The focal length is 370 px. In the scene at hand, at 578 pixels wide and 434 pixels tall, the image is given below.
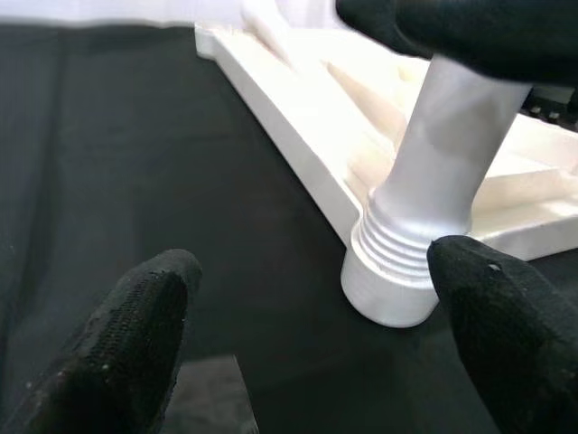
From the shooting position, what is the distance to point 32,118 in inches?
13.12

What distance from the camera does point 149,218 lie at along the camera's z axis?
0.812ft

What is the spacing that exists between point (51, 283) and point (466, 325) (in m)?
0.206

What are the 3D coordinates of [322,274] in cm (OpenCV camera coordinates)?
(1.8, 3.4, 22.5)

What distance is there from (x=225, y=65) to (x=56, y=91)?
18.5 centimetres

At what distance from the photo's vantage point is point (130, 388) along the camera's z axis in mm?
62

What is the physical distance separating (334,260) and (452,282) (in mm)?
150

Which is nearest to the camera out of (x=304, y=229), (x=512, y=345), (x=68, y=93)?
(x=512, y=345)

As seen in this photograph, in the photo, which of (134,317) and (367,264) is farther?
(367,264)

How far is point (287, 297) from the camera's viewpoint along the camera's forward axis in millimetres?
210

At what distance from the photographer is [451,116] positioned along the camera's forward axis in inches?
5.43

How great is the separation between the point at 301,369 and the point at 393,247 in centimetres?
7.3

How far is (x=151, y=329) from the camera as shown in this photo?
0.068 m

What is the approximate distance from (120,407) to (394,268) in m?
0.141

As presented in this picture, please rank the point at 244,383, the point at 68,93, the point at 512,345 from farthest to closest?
the point at 68,93
the point at 244,383
the point at 512,345

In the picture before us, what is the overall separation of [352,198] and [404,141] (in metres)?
0.069

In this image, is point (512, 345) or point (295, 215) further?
point (295, 215)

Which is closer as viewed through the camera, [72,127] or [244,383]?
[244,383]

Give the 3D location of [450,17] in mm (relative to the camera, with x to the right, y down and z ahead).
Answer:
(30, -39, 71)

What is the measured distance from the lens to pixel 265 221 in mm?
257

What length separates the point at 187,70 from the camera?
1.551ft

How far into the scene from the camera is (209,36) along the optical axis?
1.546 ft

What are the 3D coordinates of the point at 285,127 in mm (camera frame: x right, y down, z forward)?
(-5, -75, 307)
